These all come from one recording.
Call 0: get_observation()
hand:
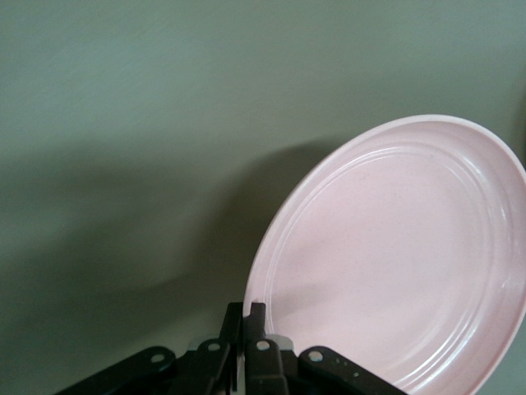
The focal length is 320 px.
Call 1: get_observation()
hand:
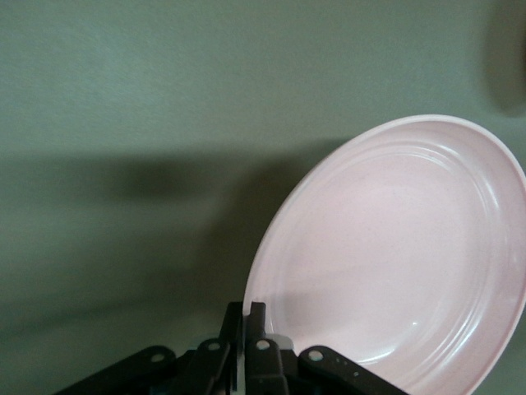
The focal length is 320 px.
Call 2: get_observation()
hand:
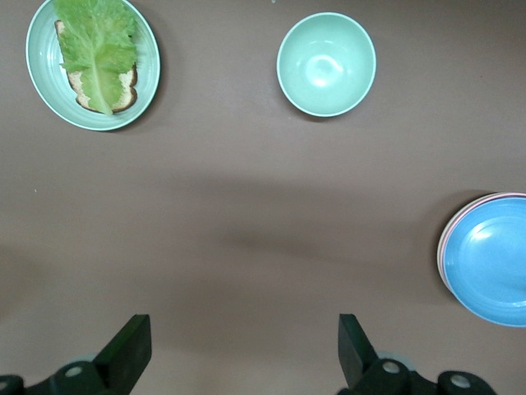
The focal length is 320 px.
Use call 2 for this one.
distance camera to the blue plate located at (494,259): 52.5 centimetres
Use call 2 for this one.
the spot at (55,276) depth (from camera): 56.7 centimetres
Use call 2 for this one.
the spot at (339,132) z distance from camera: 49.8 centimetres
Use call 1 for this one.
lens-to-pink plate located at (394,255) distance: 18.0 centimetres
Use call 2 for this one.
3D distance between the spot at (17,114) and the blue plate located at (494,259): 81.5 centimetres
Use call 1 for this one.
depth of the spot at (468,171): 16.7 centimetres
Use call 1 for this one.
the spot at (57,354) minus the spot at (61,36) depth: 3.2 centimetres
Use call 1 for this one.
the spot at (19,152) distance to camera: 17.0 centimetres
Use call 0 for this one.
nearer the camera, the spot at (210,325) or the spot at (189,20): The spot at (189,20)
